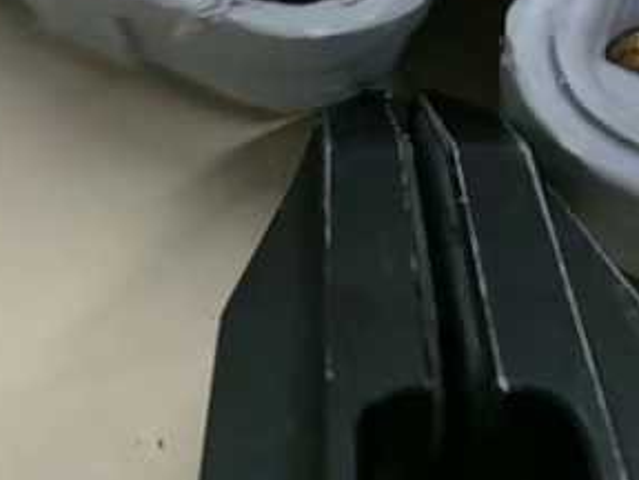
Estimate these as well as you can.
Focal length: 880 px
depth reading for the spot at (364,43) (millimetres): 80
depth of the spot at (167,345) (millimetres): 95
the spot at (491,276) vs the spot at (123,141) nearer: spot at (491,276)
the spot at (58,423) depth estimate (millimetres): 94
